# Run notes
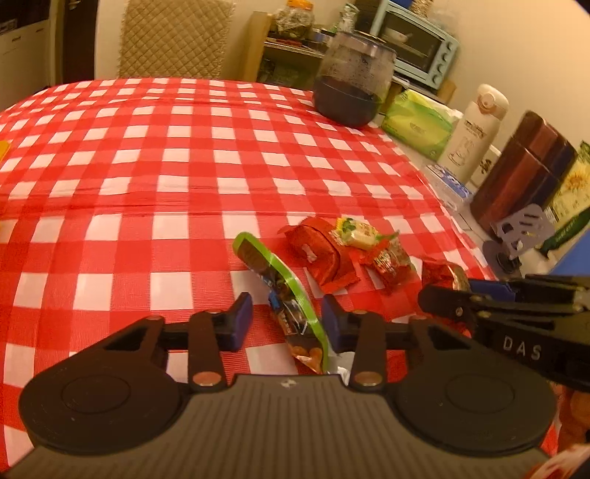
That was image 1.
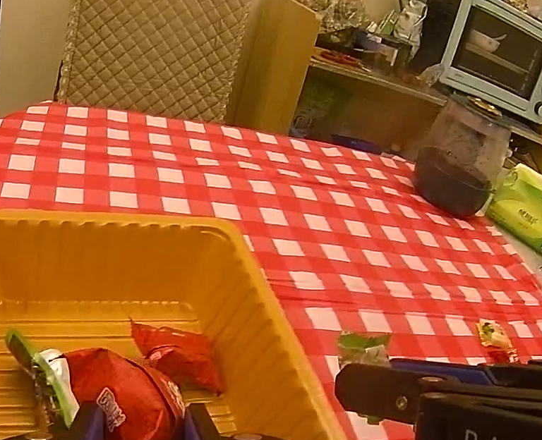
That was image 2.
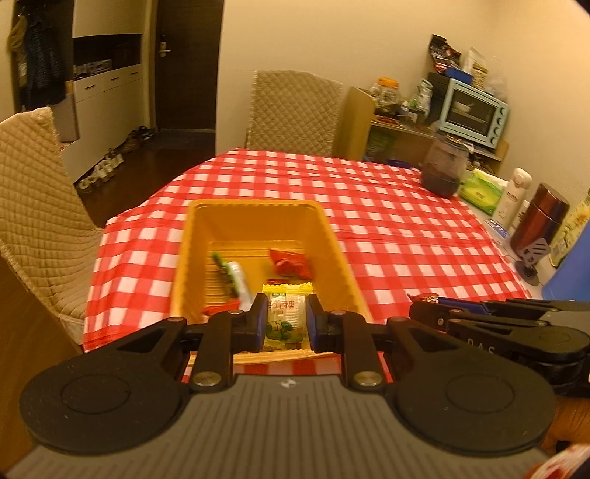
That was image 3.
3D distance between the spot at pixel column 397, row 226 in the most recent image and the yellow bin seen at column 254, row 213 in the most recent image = 31.1 centimeters.
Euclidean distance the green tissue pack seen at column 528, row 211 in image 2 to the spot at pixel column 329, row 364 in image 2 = 56.7 centimeters.
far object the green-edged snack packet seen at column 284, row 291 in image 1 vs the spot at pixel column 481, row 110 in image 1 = The spot at pixel column 481, row 110 in image 1.
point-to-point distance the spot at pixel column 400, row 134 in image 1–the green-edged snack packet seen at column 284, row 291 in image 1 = 46.2 centimeters.
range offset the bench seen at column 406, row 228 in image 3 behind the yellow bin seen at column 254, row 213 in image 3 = 11.0 centimeters.
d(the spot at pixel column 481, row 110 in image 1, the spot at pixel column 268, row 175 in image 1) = 35.2 centimeters.
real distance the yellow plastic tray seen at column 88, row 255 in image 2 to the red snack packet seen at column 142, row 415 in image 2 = 26.5 centimeters.
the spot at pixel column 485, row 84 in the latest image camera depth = 106.5 centimeters.
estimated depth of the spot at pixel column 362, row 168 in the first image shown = 34.6 centimeters.
